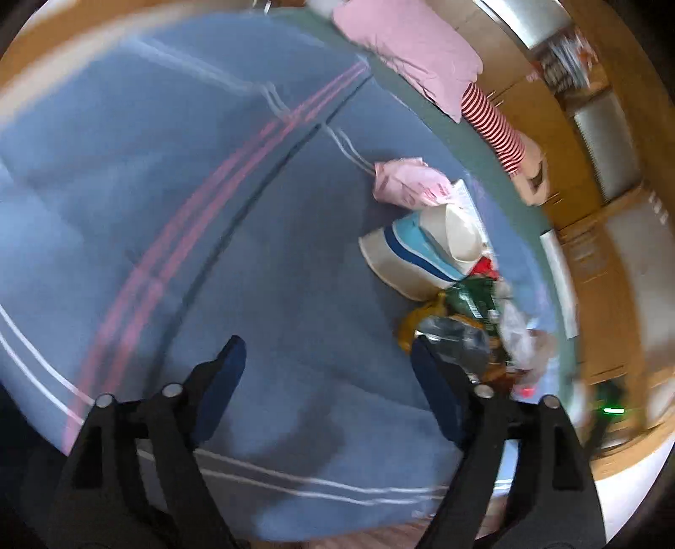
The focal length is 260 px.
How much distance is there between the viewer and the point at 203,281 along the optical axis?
150 millimetres

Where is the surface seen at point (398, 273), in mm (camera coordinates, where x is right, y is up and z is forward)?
(61, -2, 216)

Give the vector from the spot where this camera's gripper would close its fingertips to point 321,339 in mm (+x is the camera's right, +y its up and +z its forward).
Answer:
(-4, -13, 50)

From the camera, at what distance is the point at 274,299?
0.173 m

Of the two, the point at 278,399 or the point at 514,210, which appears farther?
the point at 514,210

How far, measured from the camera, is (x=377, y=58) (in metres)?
0.526

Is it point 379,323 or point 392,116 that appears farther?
point 392,116

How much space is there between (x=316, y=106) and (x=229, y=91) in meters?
0.109

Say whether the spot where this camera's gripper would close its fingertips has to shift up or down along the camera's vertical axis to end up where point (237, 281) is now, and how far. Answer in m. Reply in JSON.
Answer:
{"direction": "up", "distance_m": 0.029}

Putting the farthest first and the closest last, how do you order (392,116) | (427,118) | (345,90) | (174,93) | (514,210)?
(514,210) > (427,118) > (392,116) > (345,90) > (174,93)

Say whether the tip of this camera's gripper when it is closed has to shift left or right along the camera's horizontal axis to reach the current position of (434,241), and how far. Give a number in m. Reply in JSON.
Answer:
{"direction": "right", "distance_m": 0.083}

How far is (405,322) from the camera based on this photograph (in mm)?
220

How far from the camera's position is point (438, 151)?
0.427 m

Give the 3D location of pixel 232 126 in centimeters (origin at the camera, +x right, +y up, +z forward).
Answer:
(-8.5, 13.1, 19.7)

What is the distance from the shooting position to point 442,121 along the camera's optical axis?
1.816 feet

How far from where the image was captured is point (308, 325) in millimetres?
179

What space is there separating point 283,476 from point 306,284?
0.458ft

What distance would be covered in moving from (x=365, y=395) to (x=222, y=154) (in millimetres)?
222

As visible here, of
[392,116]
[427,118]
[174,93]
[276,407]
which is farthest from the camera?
[427,118]

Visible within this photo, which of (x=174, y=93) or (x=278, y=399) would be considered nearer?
(x=278, y=399)

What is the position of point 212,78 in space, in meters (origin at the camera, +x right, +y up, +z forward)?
(-0.125, 0.211, 0.205)

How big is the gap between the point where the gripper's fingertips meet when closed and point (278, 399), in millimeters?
59

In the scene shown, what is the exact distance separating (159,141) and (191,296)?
13.0 cm

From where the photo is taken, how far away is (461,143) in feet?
1.849

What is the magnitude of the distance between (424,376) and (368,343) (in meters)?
0.105

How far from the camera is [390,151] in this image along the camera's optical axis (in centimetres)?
32.0

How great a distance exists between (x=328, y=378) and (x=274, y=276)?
0.081 m
